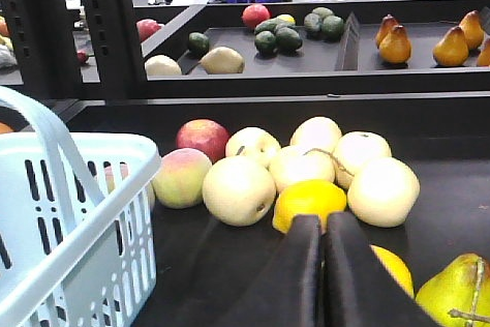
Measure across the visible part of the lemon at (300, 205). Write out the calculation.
True size ~ 8.3 cm
Edge pixels: (275, 207), (346, 203)
Apparent size = sqrt((346 - 275)**2 + (207 - 203)**2) = 71 px
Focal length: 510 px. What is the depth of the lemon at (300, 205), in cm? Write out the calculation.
Distance = focal length * true size / apparent size = 510 * 8.3 / 71 = 59.6 cm
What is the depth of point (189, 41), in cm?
129.6
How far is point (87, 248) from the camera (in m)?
0.359
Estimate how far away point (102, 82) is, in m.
0.850
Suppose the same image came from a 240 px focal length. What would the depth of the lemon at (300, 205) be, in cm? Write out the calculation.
Distance = focal length * true size / apparent size = 240 * 8.3 / 71 = 28.1 cm
